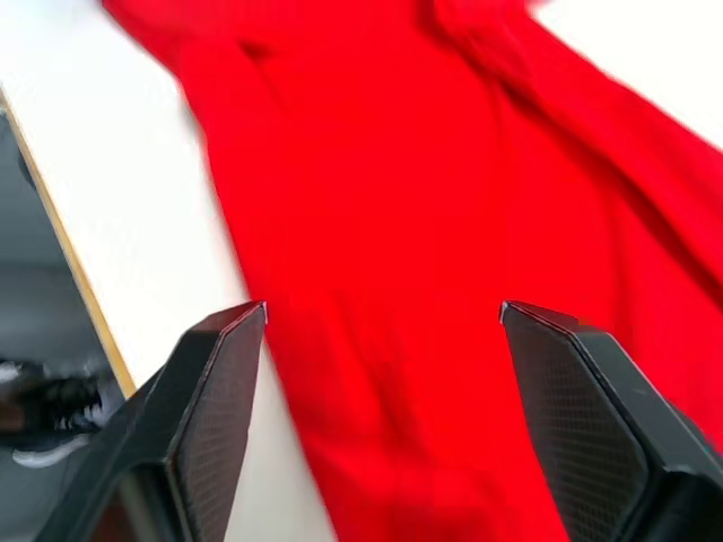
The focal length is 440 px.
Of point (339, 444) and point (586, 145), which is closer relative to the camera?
point (339, 444)

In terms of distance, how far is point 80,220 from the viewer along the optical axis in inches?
8.45

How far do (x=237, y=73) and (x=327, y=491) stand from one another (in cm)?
23.2

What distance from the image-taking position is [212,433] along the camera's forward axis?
6.7cm

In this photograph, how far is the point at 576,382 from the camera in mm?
69

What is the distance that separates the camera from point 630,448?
5.7 centimetres

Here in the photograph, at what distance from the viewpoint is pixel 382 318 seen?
186mm

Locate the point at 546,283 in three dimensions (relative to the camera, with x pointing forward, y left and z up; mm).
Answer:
(188, -79, -7)

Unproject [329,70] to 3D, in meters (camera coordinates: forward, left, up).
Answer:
(0.268, 0.020, 0.120)

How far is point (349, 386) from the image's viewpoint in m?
0.171

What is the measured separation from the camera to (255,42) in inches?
10.99

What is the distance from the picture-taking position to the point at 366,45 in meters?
0.275

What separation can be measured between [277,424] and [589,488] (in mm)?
125

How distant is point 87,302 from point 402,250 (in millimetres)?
143

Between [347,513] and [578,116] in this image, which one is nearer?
[347,513]

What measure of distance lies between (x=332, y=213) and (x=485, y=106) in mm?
106

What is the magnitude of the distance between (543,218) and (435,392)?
97mm

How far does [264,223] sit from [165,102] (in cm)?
11.0

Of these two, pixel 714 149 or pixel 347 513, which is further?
pixel 714 149

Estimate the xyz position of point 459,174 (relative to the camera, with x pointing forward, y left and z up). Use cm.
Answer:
(22.1, -4.9, 4.7)

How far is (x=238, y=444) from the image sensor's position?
0.082 m
